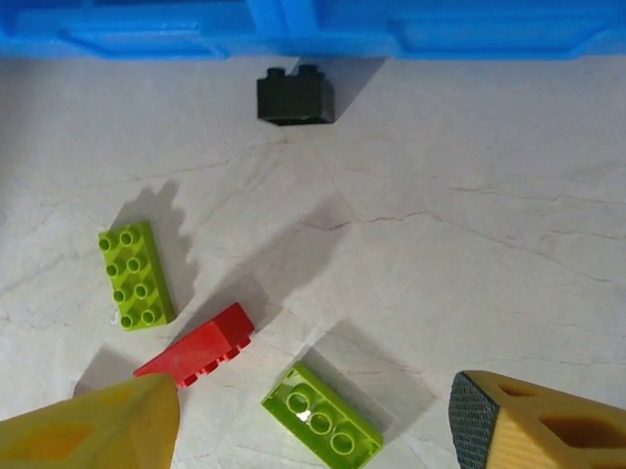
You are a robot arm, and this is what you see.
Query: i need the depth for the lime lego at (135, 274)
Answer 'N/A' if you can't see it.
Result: 258 millimeters
